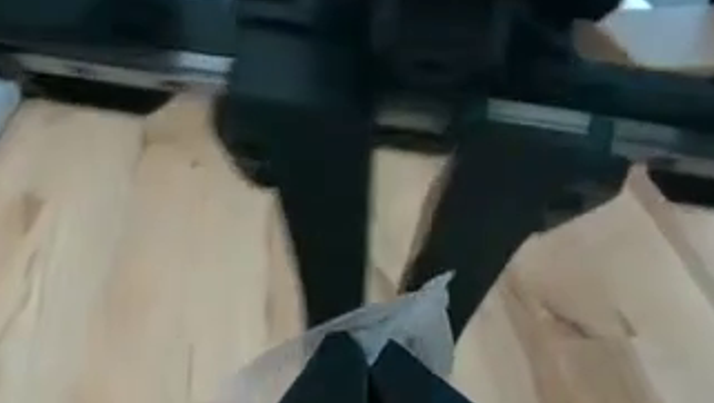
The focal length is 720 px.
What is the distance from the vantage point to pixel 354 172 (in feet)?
0.428

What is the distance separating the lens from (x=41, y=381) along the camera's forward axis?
1.043 ft

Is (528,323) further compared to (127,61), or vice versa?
(528,323)

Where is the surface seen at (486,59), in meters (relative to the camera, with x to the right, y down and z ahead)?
(0.023, -0.026, 0.135)

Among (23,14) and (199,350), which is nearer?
(23,14)

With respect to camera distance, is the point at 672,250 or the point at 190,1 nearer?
the point at 190,1

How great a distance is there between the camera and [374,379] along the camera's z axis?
8.8 cm

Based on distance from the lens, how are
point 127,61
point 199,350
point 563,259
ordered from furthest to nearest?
point 563,259 → point 199,350 → point 127,61

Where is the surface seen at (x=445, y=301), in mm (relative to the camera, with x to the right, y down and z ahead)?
(16, 18, 131)

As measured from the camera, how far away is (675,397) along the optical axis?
320 millimetres

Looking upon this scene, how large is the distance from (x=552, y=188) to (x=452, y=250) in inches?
0.82

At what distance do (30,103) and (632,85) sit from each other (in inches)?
20.39

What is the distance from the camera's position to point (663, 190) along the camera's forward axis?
0.579ft

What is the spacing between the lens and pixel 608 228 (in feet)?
1.390

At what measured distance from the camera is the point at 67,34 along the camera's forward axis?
127 mm

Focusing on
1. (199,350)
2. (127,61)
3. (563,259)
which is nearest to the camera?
(127,61)

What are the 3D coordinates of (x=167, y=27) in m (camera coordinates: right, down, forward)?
(-0.039, -0.036, 0.149)

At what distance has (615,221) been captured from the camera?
1.411ft

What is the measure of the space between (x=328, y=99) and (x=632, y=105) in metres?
0.058

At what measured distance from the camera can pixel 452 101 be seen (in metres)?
0.144

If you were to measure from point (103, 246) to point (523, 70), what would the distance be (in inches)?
12.64

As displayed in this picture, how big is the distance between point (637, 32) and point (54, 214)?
1.362 feet

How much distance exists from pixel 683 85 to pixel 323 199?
70mm
